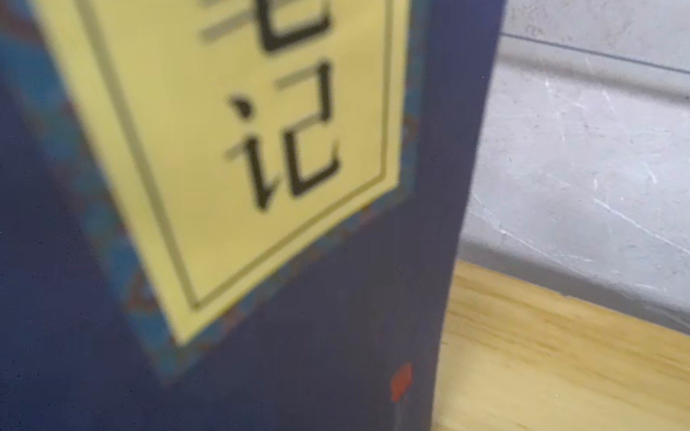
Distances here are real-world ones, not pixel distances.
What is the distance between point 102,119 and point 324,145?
0.070ft

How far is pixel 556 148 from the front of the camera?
293 mm

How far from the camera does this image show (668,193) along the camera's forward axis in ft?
0.910

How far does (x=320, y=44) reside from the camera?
0.052 meters

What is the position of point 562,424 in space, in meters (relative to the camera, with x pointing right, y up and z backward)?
(0.056, -0.050, -0.118)

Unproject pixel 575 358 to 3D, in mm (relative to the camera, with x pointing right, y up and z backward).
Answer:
(66, -39, -133)

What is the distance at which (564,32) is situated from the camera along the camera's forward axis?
0.259 meters

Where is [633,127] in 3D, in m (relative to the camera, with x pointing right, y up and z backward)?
(0.164, 0.046, -0.268)

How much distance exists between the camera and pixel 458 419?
12.0 cm

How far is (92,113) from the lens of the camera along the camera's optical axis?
0.044m

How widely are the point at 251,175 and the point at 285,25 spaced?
0.014 m

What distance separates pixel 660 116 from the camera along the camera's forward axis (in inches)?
10.19

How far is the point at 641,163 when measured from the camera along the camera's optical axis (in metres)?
0.276

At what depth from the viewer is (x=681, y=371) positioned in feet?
0.423
